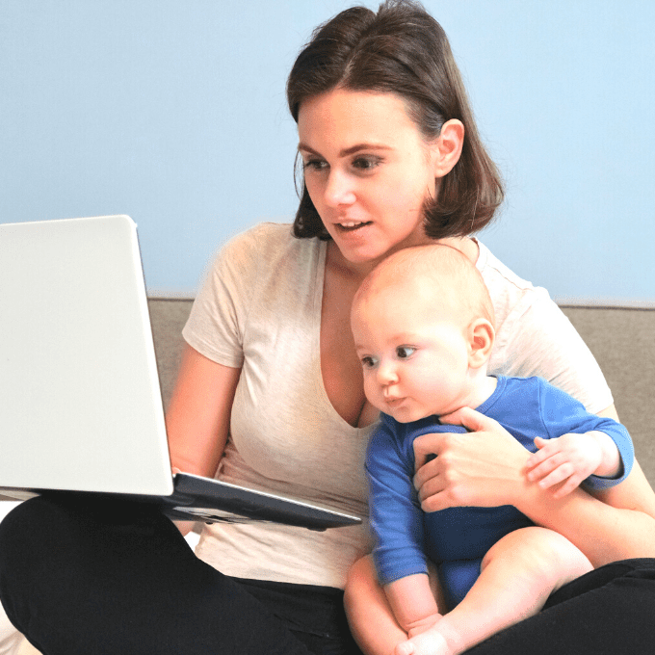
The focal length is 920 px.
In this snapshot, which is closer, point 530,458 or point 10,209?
point 530,458

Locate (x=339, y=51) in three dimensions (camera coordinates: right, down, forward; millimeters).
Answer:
(15, -345, 1174)

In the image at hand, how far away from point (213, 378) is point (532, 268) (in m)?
0.97

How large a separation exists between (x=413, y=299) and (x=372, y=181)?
17 centimetres

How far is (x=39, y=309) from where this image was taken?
0.80m

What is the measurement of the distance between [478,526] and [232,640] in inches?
12.8

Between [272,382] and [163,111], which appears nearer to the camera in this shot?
[272,382]

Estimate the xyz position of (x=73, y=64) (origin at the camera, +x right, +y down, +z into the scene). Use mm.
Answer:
(-548, -569, 2040)

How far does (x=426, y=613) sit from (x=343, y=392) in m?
0.32

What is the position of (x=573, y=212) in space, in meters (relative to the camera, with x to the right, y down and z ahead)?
(0.53, -0.25, 2.00)

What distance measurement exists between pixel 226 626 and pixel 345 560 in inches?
9.7

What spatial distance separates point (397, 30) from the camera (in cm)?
119

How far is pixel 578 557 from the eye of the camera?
1041mm

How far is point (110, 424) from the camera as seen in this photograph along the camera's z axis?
2.57 feet

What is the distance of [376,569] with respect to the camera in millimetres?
1108

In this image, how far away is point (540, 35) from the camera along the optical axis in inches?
78.4

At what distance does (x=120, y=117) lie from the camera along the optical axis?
2039mm

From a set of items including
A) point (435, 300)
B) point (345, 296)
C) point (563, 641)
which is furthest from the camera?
point (345, 296)

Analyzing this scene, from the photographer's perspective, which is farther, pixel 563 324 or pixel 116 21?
pixel 116 21

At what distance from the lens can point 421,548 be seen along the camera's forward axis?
1118 mm

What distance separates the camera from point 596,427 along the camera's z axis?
109 centimetres

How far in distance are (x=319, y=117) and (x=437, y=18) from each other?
3.27 ft

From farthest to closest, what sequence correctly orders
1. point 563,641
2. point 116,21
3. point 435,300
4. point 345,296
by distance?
point 116,21, point 345,296, point 435,300, point 563,641
